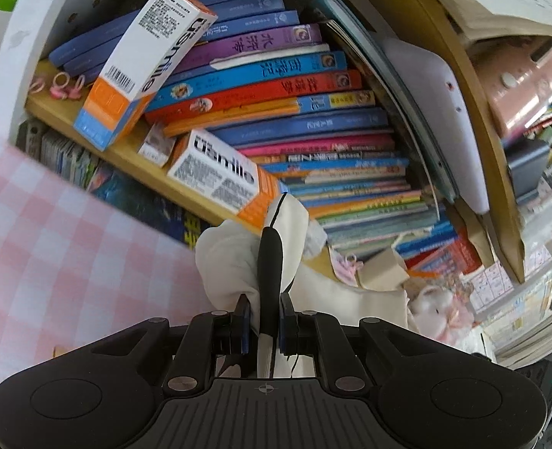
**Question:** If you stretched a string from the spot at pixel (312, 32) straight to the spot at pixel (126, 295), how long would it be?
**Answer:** 29.4cm

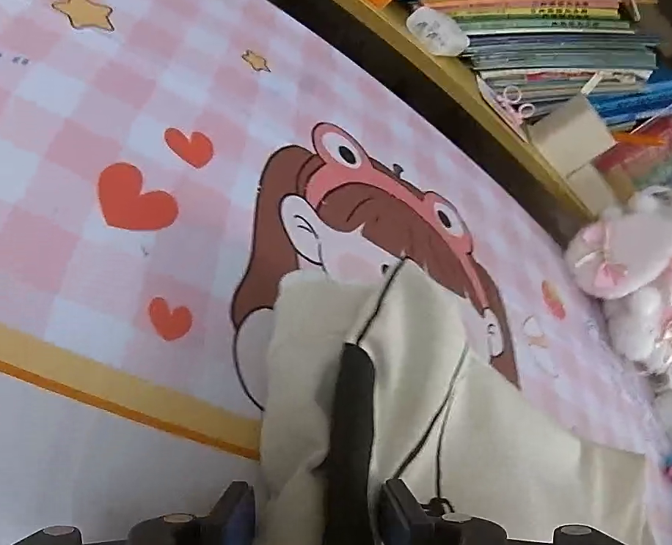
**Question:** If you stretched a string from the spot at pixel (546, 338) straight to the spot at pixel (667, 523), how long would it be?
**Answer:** 25.2cm

